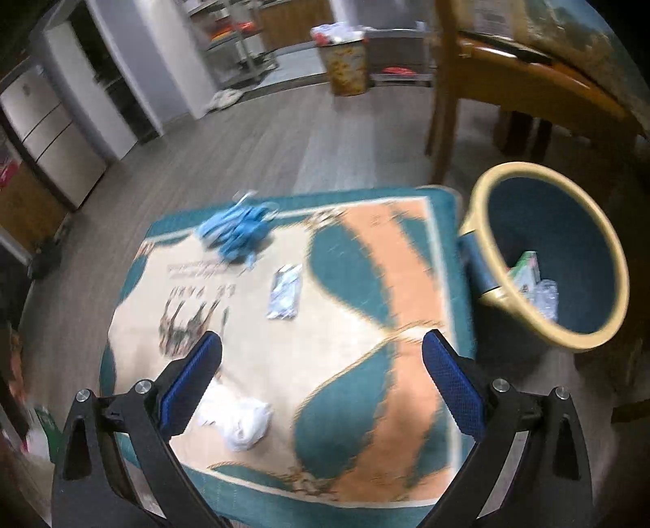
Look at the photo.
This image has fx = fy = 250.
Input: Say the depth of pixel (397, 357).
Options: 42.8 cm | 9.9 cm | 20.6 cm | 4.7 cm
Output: 20.6 cm
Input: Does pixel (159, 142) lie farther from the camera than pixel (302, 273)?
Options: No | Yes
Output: Yes
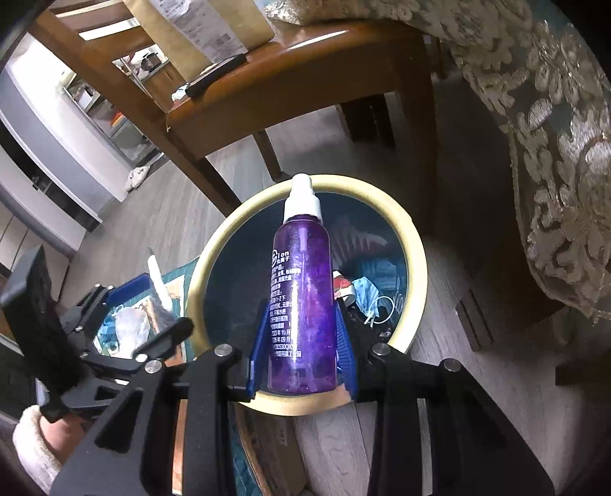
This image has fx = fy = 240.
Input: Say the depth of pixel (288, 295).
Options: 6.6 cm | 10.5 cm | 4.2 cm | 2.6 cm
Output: 10.5 cm
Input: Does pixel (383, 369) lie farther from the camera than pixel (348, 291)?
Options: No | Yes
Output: No
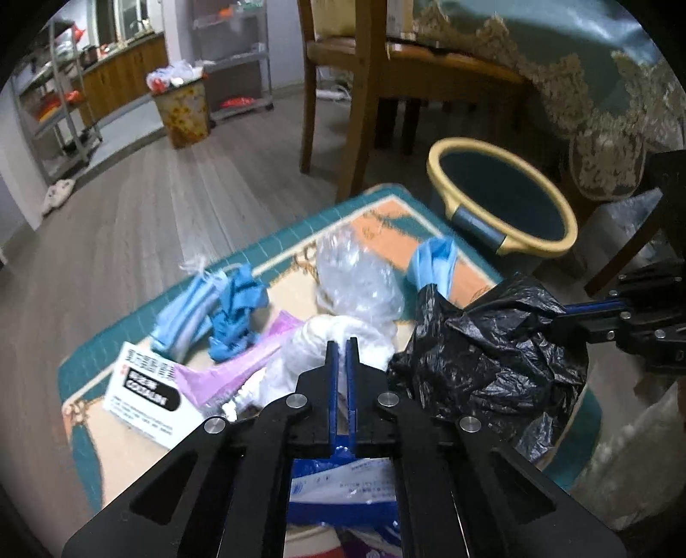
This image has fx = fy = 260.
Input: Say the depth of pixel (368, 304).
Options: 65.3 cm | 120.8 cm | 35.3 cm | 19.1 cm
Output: 19.1 cm
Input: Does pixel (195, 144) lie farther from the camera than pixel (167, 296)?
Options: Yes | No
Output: Yes
